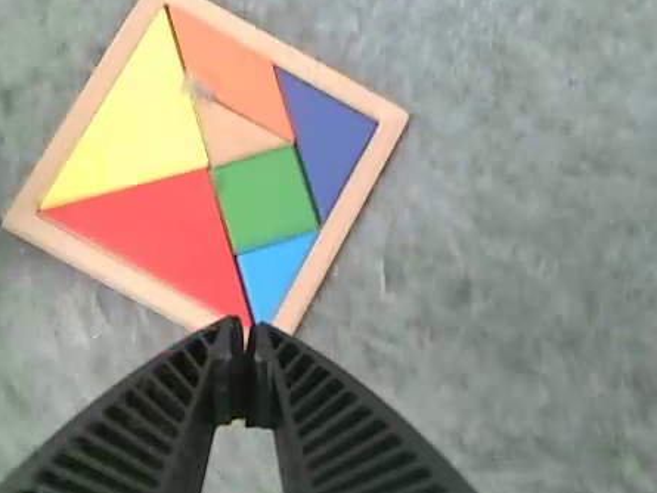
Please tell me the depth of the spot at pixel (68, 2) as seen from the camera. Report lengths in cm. 27.4 centimetres
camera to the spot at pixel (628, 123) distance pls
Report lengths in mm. 300 millimetres
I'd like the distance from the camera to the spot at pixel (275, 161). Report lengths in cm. 26.7 centimetres
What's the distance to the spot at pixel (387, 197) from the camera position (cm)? 28.1 centimetres
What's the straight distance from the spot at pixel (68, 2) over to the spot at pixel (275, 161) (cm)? 11.2 centimetres
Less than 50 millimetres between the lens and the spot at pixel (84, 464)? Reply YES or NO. NO
